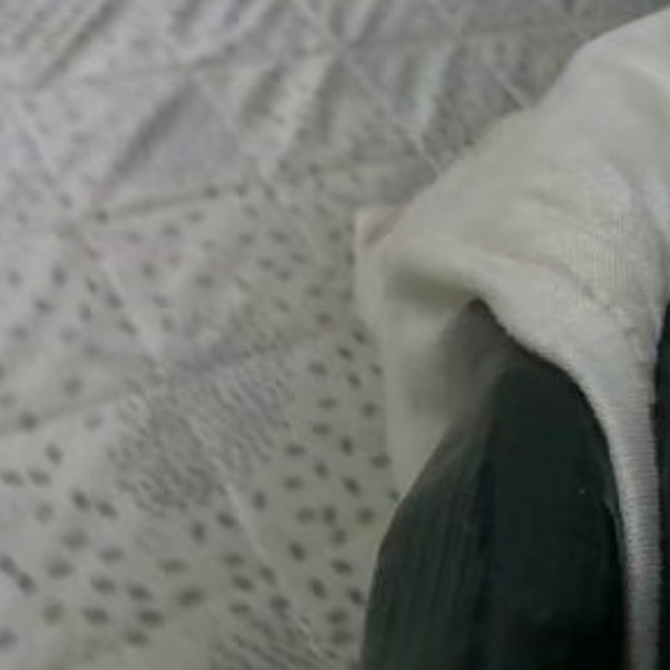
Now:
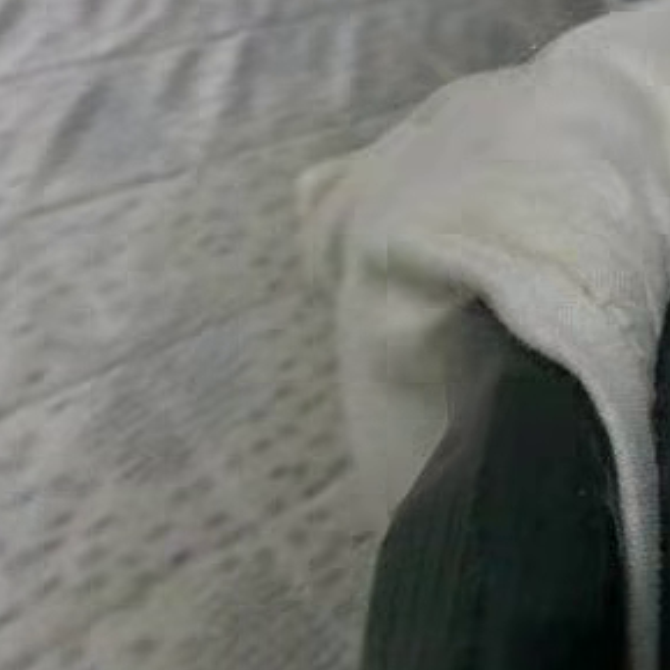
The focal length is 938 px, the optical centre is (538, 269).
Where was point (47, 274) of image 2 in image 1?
[102, 282]
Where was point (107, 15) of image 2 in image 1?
[200, 24]
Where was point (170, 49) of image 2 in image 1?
[257, 64]
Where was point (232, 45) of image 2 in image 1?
[319, 65]
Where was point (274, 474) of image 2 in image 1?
[302, 517]
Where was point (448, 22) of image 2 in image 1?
[541, 60]
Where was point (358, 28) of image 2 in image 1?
[448, 59]
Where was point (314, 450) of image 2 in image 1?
[345, 496]
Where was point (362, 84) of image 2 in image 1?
[445, 116]
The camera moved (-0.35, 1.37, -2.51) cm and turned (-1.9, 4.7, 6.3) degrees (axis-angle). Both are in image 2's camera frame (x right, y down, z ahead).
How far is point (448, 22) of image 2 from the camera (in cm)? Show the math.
Match in image 1: (541, 60)
Lens distortion: small
With the camera's turn undone = (541, 60) rotated by (1.9, -4.7, -6.3) degrees = (439, 31)
Shift in x = 439 − 448 = -9 px, too small to triangulate
Depth ≈ 67.8 cm
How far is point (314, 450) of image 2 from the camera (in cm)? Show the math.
Match in image 1: (345, 496)
Lens distortion: small
With the camera's turn undone = (345, 496) rotated by (1.9, -4.7, -6.3) degrees = (290, 492)
Shift in y = 492 − 450 = 42 px
Pixels from centre = 492 − 269 = 223 px
Depth = (focal length × move down − pixels from centre × move ahead) ÷ shift = (938 × 1.37 − 223 × (-2.51)) ÷ 42 = (1285.06 − (-559.73)) ÷ 42 = 1844.79 ÷ 42 = 43.9 cm
